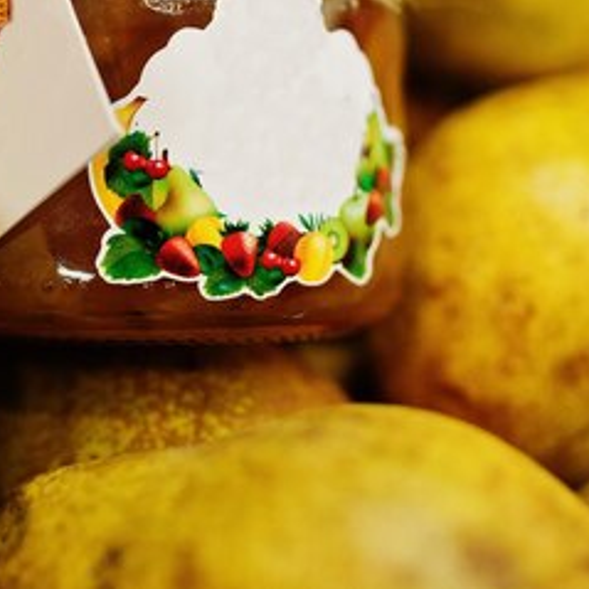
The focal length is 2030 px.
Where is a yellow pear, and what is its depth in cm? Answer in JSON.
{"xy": [560, 272], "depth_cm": 35.3}
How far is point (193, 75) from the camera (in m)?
0.294
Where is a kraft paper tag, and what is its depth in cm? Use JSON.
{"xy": [6, 121], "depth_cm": 29.4}
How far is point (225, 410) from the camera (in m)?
0.323
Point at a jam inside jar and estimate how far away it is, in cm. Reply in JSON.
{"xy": [210, 112], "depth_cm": 29.5}
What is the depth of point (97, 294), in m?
0.294
